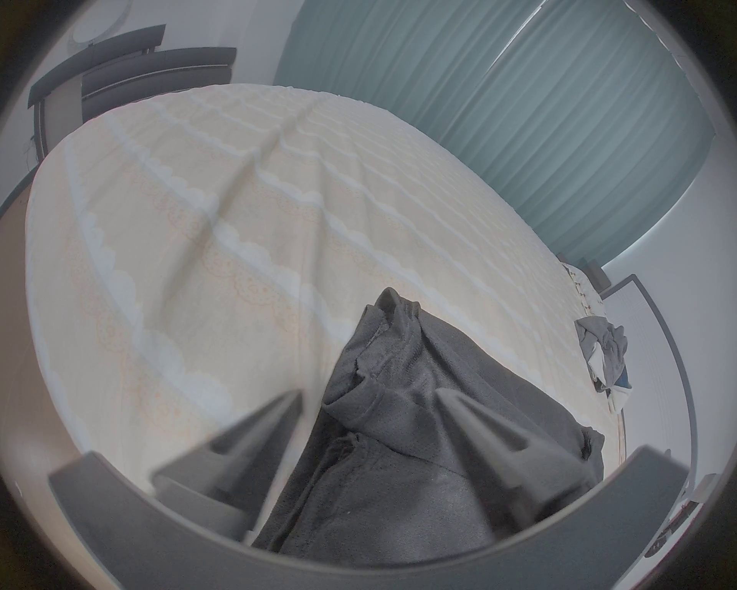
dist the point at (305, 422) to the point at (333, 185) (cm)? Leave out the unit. 20.9
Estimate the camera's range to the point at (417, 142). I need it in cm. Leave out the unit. 57.1
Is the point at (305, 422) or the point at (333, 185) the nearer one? point at (305, 422)
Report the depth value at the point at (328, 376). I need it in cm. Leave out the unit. 10.2
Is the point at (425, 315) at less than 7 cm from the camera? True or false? False
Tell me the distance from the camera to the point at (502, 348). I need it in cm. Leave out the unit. 18.6
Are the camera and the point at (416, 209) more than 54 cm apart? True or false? False
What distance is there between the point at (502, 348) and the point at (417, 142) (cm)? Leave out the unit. 69.9
